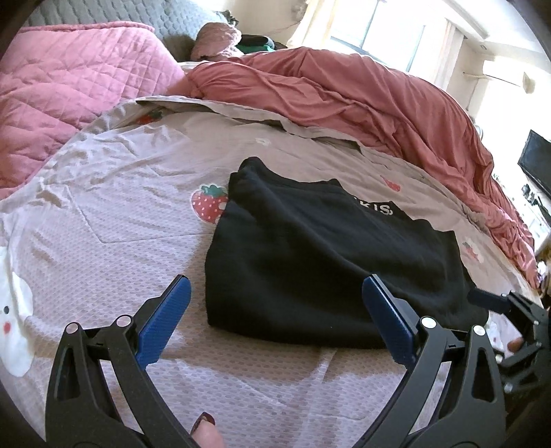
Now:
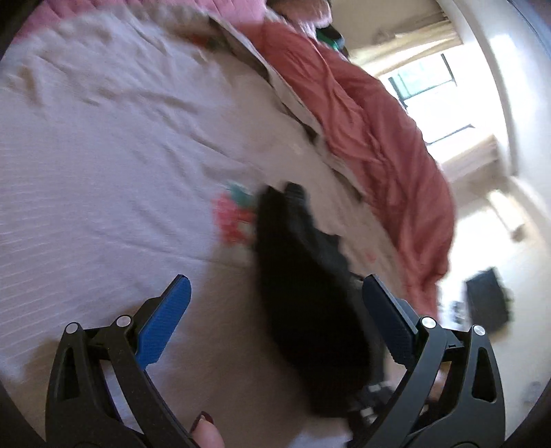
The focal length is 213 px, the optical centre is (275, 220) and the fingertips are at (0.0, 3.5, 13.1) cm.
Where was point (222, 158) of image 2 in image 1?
[190, 176]
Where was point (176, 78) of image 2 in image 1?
[138, 150]
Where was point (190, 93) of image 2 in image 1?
[152, 152]
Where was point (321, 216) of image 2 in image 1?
[308, 173]
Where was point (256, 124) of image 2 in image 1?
[213, 143]
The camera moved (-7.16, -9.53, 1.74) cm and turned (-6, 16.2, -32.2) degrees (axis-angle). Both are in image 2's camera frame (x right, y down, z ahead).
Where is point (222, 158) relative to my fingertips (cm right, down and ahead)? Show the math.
Same point in image 1: (190, 176)
Lens distortion: too large to triangulate
Estimated depth ~ 20.7 cm
Right of the camera ~ -5.4 cm
Down from the camera ~ -6.3 cm
From the fingertips = (right, down, depth) - fingertips = (-5.4, -6.3, 20.7) - (0.0, 3.5, 13.1) = (-5.4, -9.8, 7.6) cm
Between the fingers? no
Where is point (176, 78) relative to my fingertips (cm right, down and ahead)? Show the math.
Same point in image 1: (138, 150)
Lens distortion: too large to triangulate
Estimated depth ~ 18.0 cm
Right of the camera ~ -11.1 cm
Down from the camera ~ -15.8 cm
From the fingertips = (right, down, depth) - fingertips = (-11.1, -15.8, 18.0) - (0.0, 3.5, 13.1) = (-11.1, -19.3, 4.9) cm
Between the fingers? no
